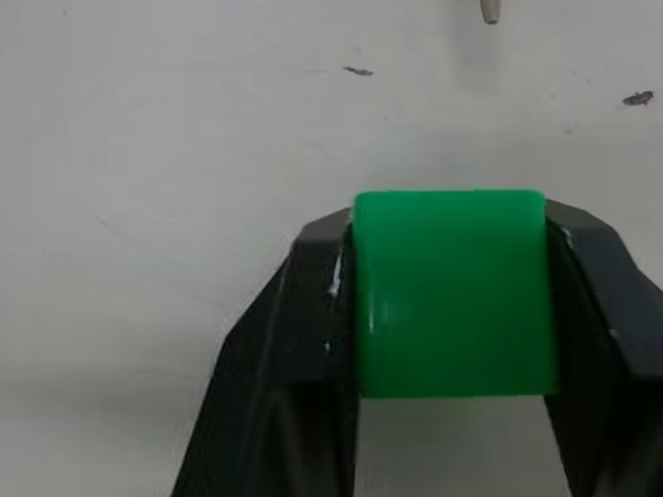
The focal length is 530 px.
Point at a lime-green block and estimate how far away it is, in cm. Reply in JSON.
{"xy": [455, 308], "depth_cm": 7.4}
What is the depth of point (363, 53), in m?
0.110
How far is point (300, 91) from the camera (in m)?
0.107
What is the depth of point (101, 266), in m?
0.095
